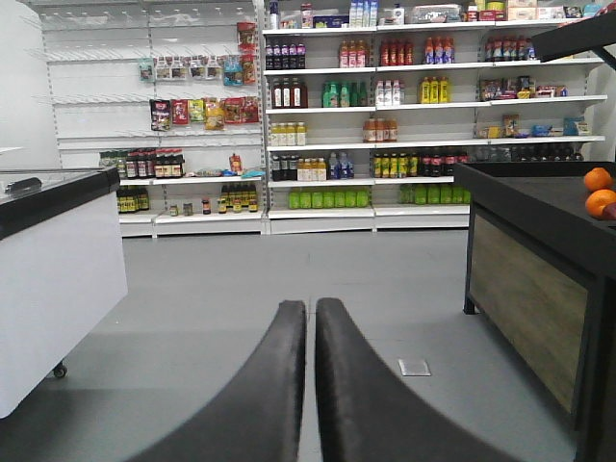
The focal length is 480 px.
> For my depth test, please say which of the spot at (350, 86) and the dark counter at (539, 278) is the farther object.
spot at (350, 86)
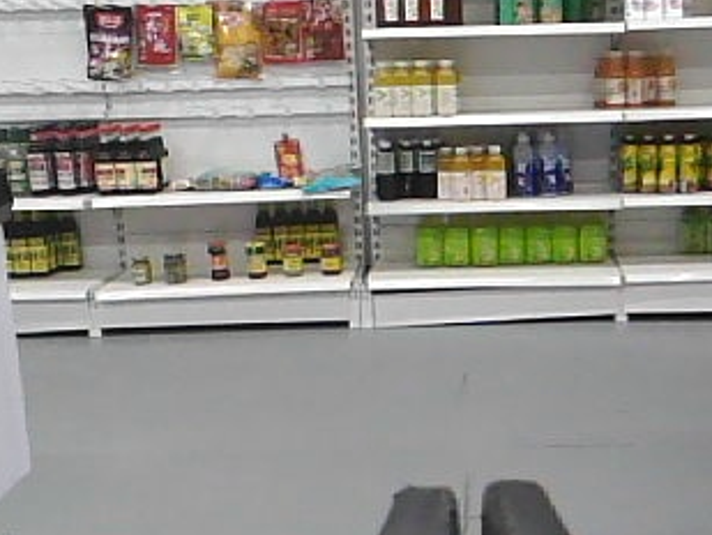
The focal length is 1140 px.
> For my depth test, please say which of the grey floor at (300, 434) and the spot at (259, 499) is the farther object.
grey floor at (300, 434)
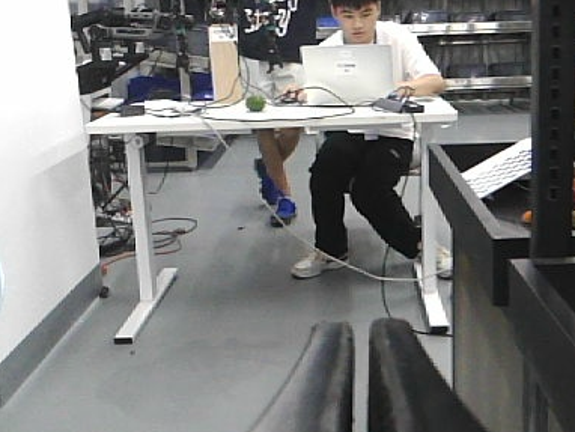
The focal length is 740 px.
> For my depth test, please say which of the spot at (334, 268) and the dark shelf at (485, 231) is the farther object.
spot at (334, 268)
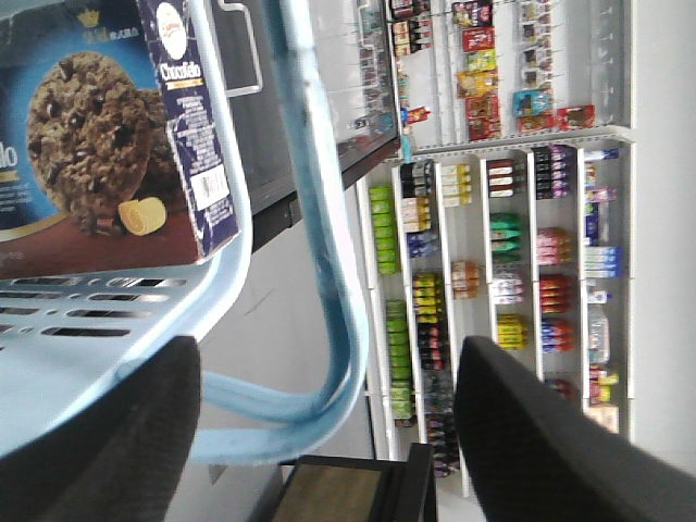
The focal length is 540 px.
> For my depth test, please say which of the cookies at (109, 140) and the spot at (30, 417) is the farther object.
cookies at (109, 140)
